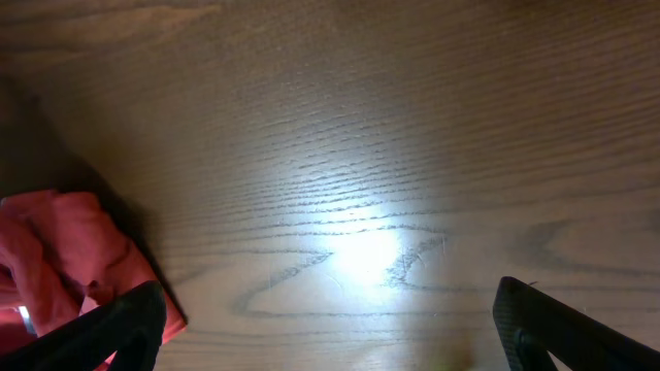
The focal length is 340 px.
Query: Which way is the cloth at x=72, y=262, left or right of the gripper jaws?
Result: Left
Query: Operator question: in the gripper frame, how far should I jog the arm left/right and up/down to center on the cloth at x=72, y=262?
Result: 19.1 cm to the left, then 8.5 cm down
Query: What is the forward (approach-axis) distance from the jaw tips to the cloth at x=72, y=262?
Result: 12.8 cm
